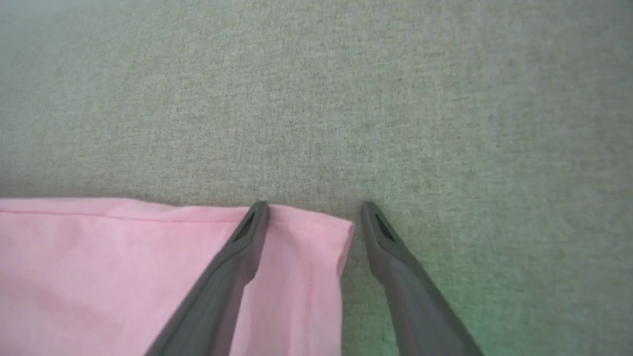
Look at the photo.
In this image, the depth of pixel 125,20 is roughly 14.8 cm.
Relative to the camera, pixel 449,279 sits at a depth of 8.5 cm.
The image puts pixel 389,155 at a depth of 9.6 cm.
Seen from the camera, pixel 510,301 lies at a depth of 8.1 cm.
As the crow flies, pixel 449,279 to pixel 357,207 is 4.1 cm.
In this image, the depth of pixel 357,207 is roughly 9.5 cm.
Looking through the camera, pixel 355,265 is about 9.3 cm away.
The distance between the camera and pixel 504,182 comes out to 8.6 cm.
